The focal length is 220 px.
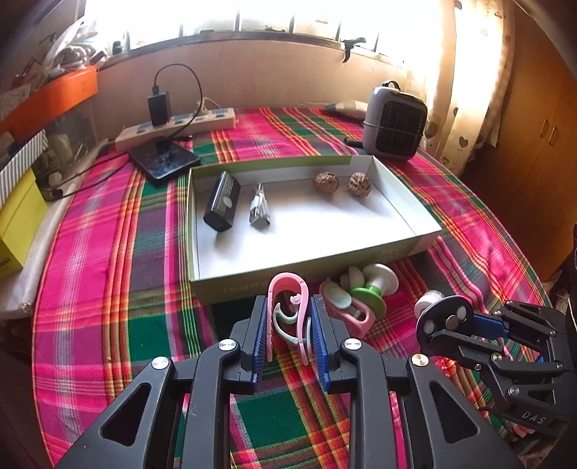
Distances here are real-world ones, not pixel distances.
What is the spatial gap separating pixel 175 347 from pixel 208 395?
4.15 inches

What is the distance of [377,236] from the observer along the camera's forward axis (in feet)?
0.74

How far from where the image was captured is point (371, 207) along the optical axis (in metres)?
0.26

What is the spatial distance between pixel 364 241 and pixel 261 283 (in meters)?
0.12

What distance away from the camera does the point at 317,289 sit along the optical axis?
7.02 inches

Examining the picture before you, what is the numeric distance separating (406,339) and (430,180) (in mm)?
323

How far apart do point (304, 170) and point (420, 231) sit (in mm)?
160

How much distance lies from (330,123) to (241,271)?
463 mm

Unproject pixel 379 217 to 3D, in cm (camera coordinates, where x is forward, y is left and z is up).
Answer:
(24.7, -10.8, 3.4)

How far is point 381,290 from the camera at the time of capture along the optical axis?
15.7 cm

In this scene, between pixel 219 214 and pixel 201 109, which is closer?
pixel 219 214

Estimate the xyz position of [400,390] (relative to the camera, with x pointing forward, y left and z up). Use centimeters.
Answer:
(6.2, -4.2, -5.4)

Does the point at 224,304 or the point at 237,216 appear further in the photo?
the point at 237,216

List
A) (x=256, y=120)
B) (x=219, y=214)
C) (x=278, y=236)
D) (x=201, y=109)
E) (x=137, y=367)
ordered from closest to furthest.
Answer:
(x=137, y=367), (x=219, y=214), (x=278, y=236), (x=201, y=109), (x=256, y=120)

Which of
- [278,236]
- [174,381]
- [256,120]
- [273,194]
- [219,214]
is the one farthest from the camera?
[256,120]

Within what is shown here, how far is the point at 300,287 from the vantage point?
0.403 feet

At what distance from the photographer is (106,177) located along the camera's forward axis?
0.26 metres

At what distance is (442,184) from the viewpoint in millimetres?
345

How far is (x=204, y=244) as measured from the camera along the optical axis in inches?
7.70

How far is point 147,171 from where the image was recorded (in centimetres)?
25.7

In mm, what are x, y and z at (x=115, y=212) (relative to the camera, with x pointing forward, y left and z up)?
(214, 215, 41)

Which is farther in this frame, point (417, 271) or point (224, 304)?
point (417, 271)

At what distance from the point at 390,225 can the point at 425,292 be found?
90 mm
